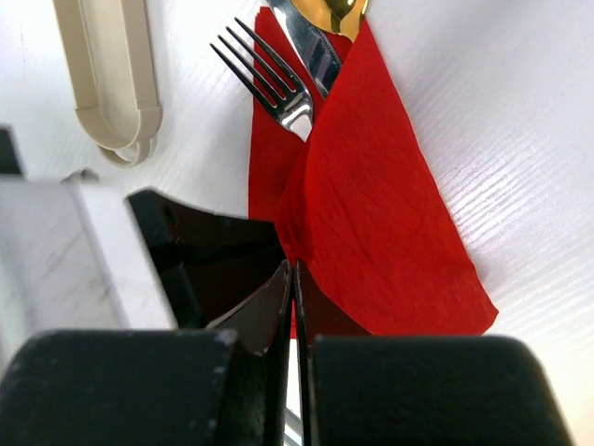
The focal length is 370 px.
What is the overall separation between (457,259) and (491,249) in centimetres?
2.0

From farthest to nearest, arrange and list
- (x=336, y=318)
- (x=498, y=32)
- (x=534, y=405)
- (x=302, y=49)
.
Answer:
(x=302, y=49) > (x=498, y=32) > (x=336, y=318) > (x=534, y=405)

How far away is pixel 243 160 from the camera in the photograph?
22.7cm

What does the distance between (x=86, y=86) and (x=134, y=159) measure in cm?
5.3

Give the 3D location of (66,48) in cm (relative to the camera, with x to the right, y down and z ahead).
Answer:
(-13.5, -10.2, 21.3)

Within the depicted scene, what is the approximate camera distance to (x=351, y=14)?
176 mm

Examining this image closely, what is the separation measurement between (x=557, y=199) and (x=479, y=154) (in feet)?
0.149

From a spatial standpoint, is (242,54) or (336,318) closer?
(336,318)

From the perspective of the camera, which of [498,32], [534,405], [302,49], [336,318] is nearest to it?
[534,405]

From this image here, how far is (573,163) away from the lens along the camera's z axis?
176mm

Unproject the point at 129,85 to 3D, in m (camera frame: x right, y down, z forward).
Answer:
(-0.105, -0.086, 0.227)

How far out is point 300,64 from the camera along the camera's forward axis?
19.5cm

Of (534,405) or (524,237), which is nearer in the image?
(534,405)

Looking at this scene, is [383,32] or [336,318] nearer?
[336,318]

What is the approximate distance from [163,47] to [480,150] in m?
0.186

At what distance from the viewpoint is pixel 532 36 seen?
162 millimetres

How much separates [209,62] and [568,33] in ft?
0.578

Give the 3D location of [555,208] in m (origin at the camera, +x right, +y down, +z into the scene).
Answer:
(0.133, -0.008, 0.186)

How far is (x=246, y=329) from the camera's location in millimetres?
79

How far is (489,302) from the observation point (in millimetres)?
212

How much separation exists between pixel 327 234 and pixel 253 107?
8.4cm

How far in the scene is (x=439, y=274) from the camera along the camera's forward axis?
20.9 centimetres

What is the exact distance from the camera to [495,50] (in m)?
0.168
